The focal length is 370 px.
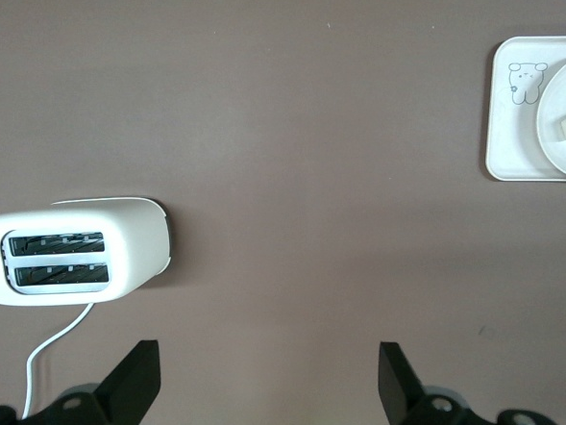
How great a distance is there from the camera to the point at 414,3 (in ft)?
1.90

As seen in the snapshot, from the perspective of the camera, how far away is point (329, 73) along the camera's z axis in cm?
59.8

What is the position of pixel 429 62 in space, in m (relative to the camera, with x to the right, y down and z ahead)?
(0.232, -0.238, 0.589)

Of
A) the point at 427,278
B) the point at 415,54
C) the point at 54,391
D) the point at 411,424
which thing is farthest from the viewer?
the point at 54,391

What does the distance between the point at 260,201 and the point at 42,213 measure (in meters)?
0.31

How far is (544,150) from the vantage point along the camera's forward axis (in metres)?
0.59

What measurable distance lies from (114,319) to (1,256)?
23.0cm

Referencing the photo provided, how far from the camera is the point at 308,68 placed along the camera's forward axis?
599 mm

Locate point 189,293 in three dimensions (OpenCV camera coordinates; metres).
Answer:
(-0.164, 0.143, 0.654)

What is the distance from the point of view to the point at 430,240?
2.040 ft

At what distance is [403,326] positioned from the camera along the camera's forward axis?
642 mm

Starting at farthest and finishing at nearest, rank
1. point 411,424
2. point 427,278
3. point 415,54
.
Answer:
point 427,278, point 415,54, point 411,424

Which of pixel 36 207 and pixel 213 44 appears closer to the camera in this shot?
pixel 213 44

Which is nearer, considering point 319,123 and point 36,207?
point 319,123

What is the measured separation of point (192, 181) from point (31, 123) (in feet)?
0.94

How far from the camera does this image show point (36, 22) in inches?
24.08

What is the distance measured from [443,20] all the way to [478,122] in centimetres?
16.8

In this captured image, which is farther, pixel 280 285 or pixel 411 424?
pixel 280 285

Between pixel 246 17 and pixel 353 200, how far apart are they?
13.26 inches

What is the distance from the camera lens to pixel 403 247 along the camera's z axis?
2.052 feet

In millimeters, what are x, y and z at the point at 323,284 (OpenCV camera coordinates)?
(70, 124, 640)

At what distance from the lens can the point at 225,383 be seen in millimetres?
671

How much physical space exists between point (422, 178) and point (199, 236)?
1.268 ft
